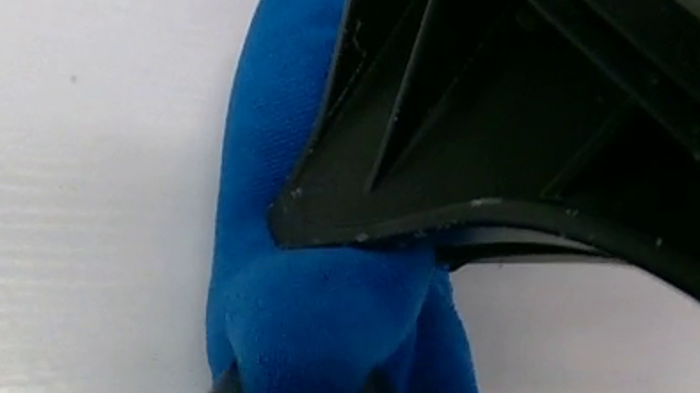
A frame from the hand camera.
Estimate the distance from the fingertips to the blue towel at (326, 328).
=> Distance is 0.028 m.
